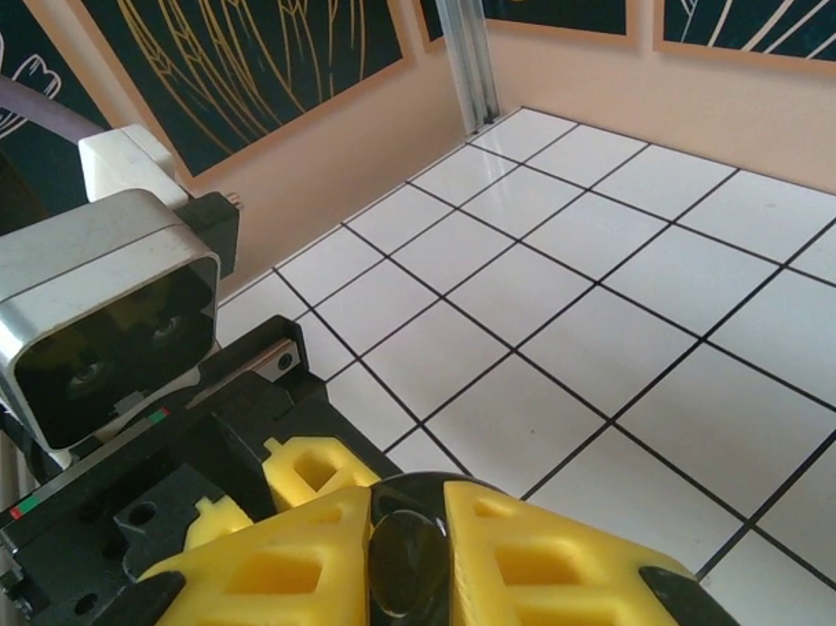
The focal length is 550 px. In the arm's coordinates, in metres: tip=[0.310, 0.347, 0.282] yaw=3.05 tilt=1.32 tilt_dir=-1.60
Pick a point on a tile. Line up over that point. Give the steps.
Tile: at (605, 348)
Spot straight below the gripper: (407, 515)
Error right in the picture: about 0.098 m
Error up in the picture: about 0.254 m
Picture right, in the arm's axes = (cos(yaw), sin(yaw)) = (cos(3.05), sin(3.05)) = (-0.996, 0.091)
Picture up, in the arm's axes = (-sin(yaw), cos(yaw)) = (-0.091, -0.996)
Move = error right * picture right + error up * picture up = 0.098 * (-0.996, 0.091) + 0.254 * (-0.091, -0.996) = (-0.121, -0.244) m
New position = tip + move = (0.310, 0.347) + (-0.121, -0.244) = (0.189, 0.103) m
Distance to move = sqrt((-0.121)^2 + (-0.244)^2) = 0.272 m
Lined up before the move (within 0.02 m)? 0.272 >= 0.02, so no
